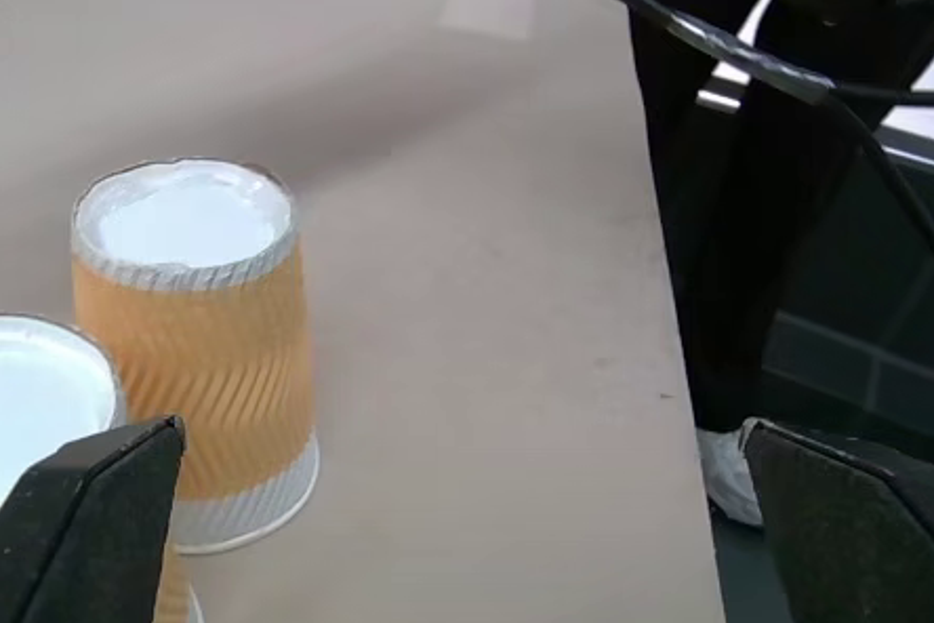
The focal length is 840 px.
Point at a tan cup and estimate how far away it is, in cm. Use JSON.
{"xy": [188, 259], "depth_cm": 18.3}
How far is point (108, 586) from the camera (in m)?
0.077
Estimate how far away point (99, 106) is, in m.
0.407
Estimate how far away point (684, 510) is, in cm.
24.8
